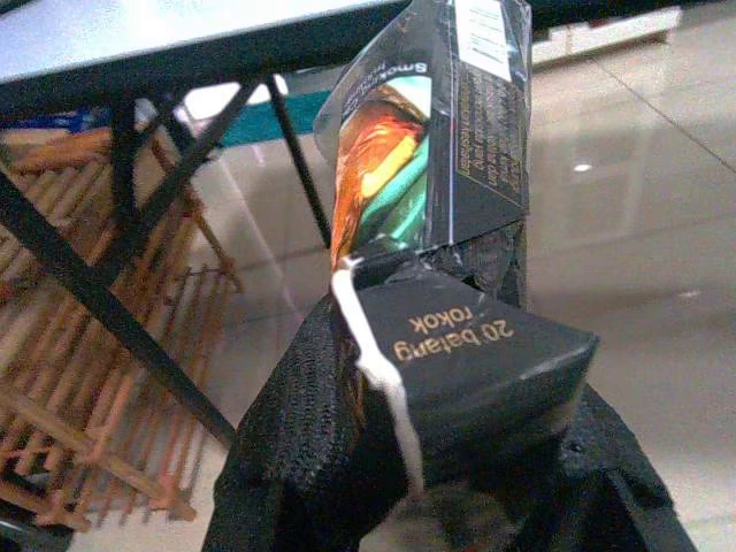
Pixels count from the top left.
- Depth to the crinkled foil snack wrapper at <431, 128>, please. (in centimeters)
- 8.2cm
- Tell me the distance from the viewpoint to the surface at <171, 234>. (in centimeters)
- 94.5cm
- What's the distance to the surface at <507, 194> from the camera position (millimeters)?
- 81mm
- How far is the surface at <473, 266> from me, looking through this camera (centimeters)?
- 7.0cm
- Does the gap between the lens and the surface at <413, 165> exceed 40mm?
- yes
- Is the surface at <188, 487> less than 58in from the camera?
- yes
